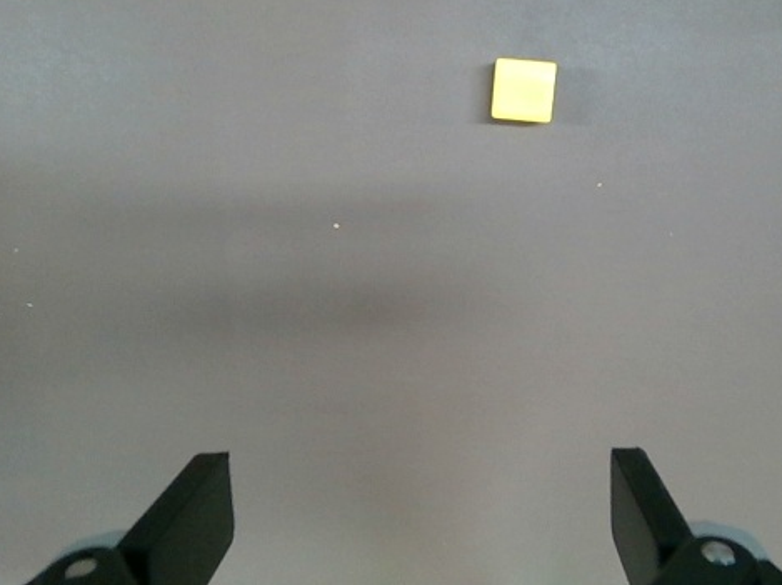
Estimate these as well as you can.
remaining gripper advance to the yellow block? (Unit: centimetres)
Answer:
38.9 cm.
In the wrist view, how should the gripper be shifted to sit in line with the yellow block? (Unit: centimetres)
Answer:
Right: 6.4 cm / up: 13.6 cm.
